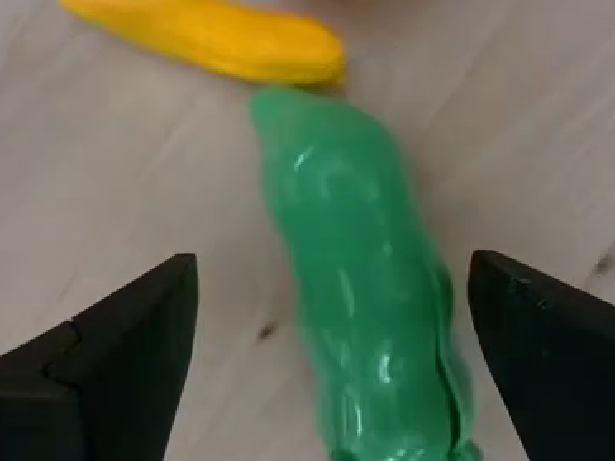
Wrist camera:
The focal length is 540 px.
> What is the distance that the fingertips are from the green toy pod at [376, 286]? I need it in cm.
1.6 cm
